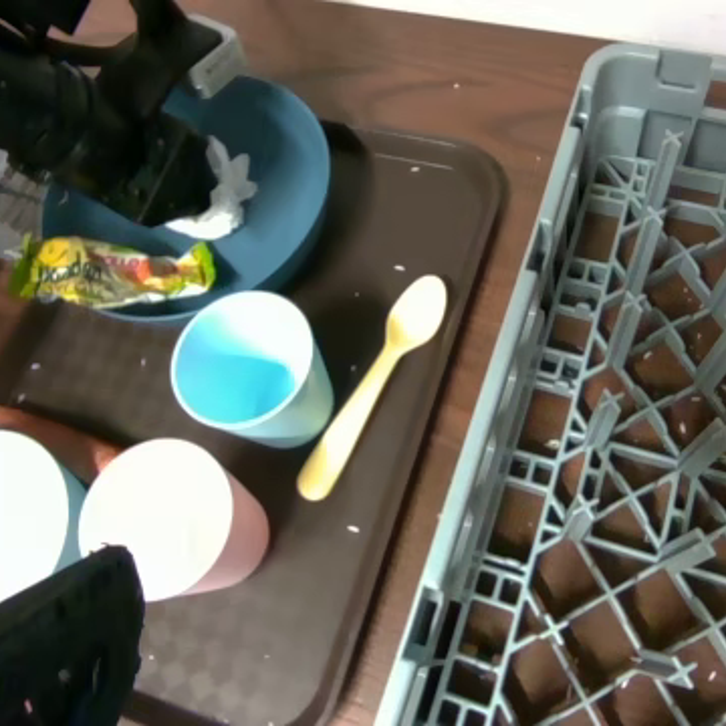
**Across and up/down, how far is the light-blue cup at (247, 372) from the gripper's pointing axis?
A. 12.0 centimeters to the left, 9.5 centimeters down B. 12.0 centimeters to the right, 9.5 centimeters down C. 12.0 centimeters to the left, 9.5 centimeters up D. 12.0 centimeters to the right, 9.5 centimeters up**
A.

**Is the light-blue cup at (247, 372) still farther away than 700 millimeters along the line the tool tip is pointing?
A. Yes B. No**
B.

